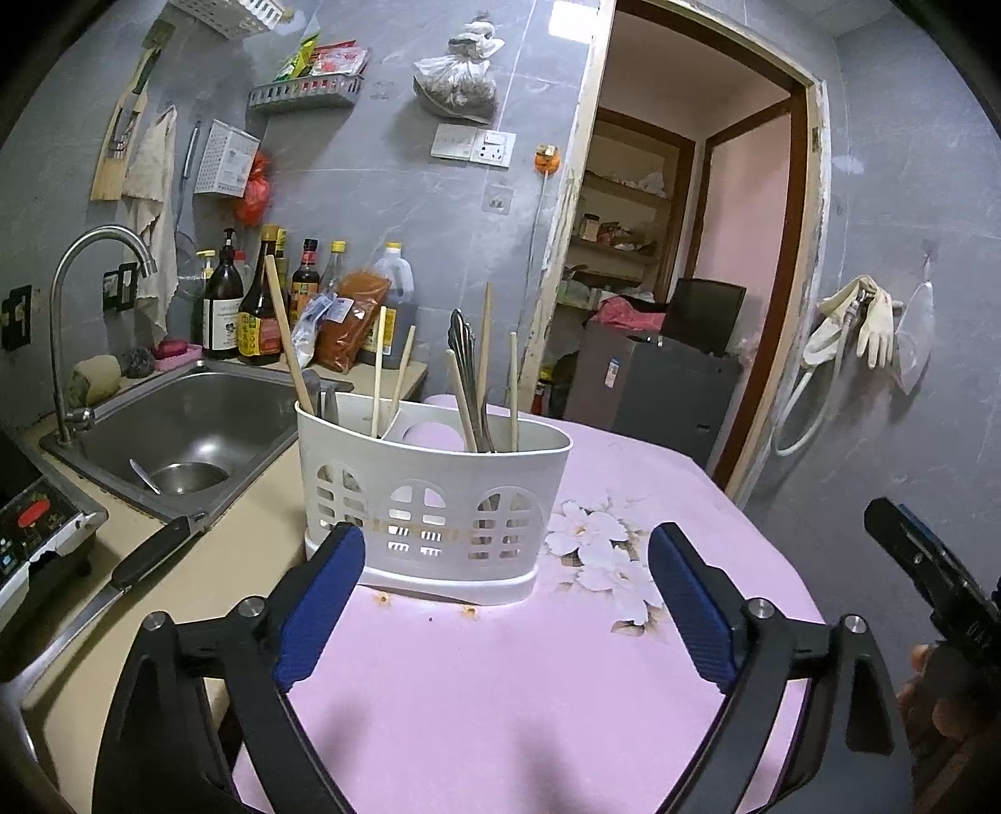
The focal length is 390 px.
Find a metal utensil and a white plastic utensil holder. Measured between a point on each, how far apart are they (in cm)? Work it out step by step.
Metal utensil: at (182, 532), depth ≈ 20.7 cm
White plastic utensil holder: at (450, 524), depth ≈ 23.4 cm
Offset in the image plane ≈ 21.2 cm
Depth offset = 23.4 − 20.7 = 2.7 cm
Distance = √(offset in the image plane² + depth offset²) = √(21.2² + 2.7²) = 21.4 cm
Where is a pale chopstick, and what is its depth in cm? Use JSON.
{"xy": [376, 419], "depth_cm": 26.6}
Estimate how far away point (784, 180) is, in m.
0.931
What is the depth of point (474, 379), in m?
0.258
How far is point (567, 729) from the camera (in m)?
0.171
